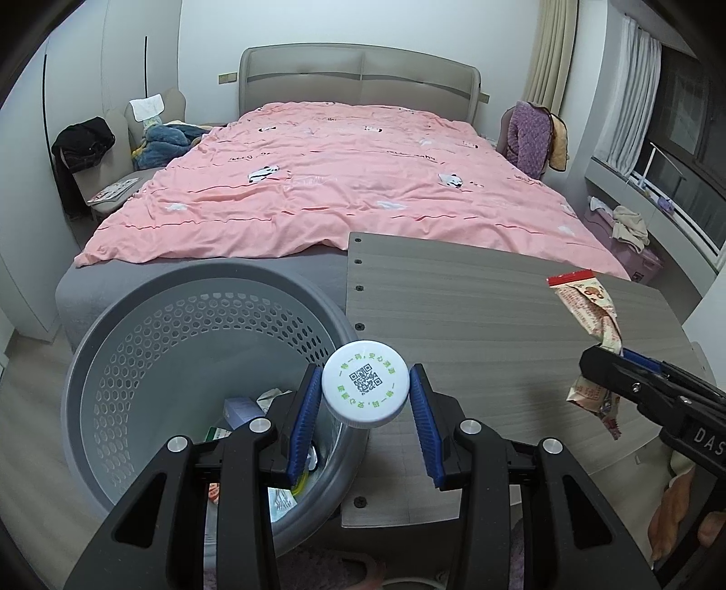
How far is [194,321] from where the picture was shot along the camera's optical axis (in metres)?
0.274

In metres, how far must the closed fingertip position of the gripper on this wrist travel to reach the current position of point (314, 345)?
0.136

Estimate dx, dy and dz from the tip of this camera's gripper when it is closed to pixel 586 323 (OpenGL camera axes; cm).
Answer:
(13.7, 2.6, -0.2)

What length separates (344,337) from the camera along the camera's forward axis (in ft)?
0.660

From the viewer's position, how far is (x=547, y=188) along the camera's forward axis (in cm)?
97.9

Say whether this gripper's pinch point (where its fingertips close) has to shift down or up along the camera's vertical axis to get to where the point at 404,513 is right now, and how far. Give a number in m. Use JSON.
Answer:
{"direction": "down", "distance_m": 0.095}

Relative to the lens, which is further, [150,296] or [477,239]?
[477,239]

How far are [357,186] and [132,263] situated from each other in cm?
58.4

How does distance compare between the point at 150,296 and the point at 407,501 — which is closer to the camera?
the point at 407,501

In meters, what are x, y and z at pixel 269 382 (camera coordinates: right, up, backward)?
(-0.126, -0.097, -0.347)

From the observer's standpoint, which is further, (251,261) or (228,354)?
(228,354)

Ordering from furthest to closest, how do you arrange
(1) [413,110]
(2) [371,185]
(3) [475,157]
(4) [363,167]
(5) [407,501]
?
(1) [413,110] → (3) [475,157] → (4) [363,167] → (2) [371,185] → (5) [407,501]

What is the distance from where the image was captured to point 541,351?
245 millimetres

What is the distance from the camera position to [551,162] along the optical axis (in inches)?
50.10

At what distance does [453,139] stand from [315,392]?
1693mm

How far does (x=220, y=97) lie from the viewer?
1.627 m

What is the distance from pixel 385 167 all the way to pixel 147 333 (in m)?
0.774

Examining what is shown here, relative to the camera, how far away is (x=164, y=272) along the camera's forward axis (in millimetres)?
229

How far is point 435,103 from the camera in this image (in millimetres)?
1693

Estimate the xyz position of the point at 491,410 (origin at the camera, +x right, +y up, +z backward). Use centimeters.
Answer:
(10.3, -8.2, -19.9)

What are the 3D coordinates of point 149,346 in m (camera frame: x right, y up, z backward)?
(-0.235, -0.040, -0.238)

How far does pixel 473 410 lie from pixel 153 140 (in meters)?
1.680

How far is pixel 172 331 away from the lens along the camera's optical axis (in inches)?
10.20

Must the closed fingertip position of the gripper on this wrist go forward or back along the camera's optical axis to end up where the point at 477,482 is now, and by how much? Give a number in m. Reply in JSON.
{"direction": "back", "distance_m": 0.076}

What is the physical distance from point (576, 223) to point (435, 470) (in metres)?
1.122

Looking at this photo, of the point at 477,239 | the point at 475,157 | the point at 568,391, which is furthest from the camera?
the point at 475,157

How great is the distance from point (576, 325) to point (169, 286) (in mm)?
473
